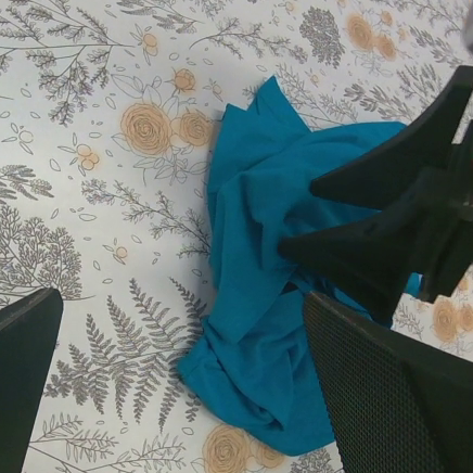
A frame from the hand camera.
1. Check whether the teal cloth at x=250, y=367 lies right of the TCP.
yes
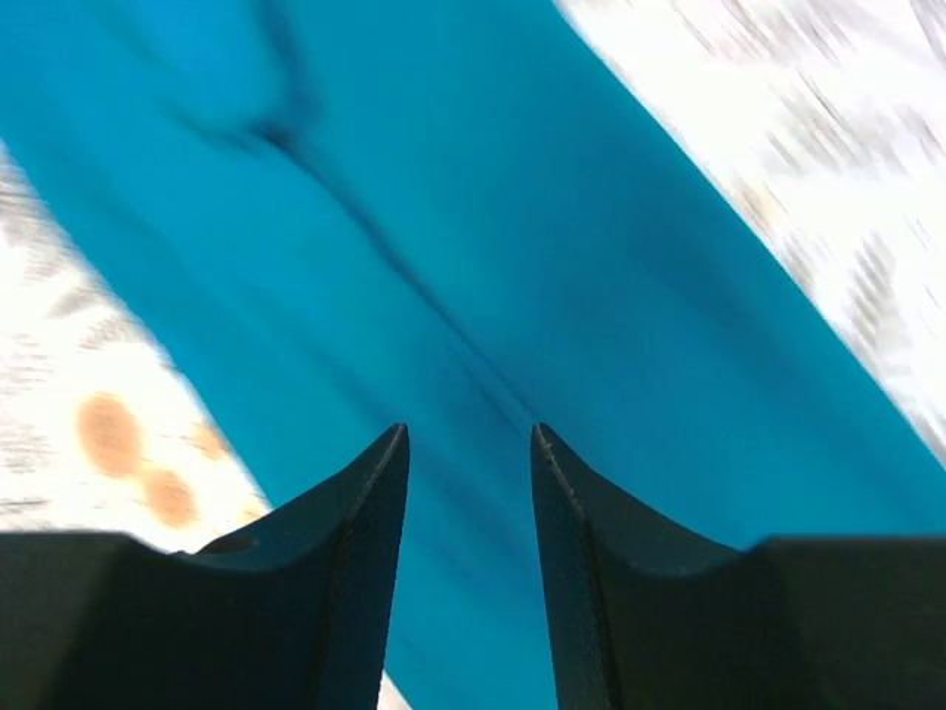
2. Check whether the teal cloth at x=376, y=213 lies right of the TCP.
no
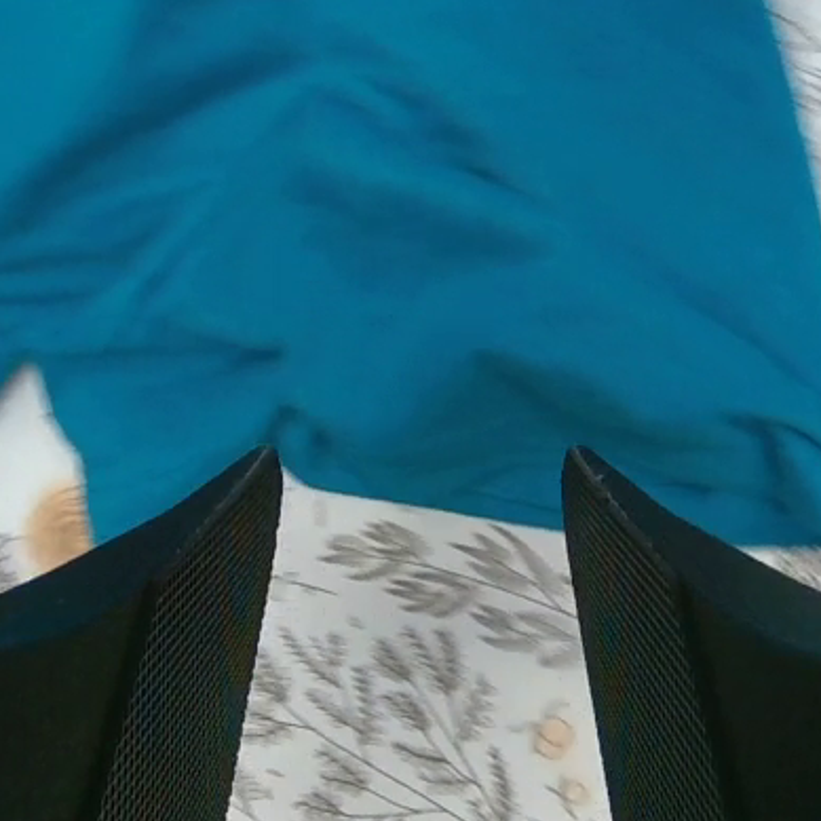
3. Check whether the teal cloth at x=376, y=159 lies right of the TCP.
no
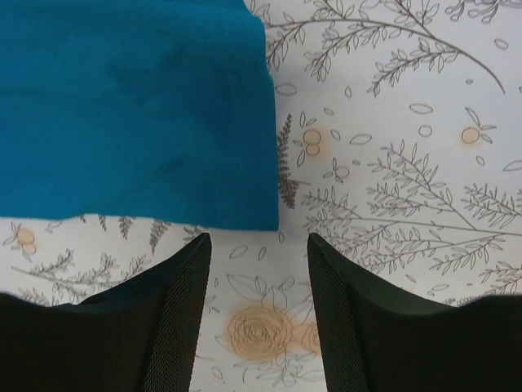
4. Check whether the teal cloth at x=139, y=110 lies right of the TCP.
no
